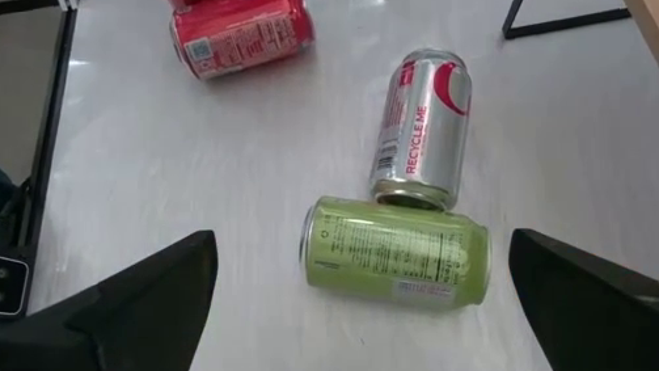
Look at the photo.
Query: If the arm was aimed at the green can at (383,252) but stopped at the red can at (245,29), on which side of its target did it miss, right or left?
Result: Left
Query: If the red can at (245,29) and the green can at (383,252) traded places, would the red can at (245,29) then be on the left or right of the green can at (383,252) in the photo?
Result: Right
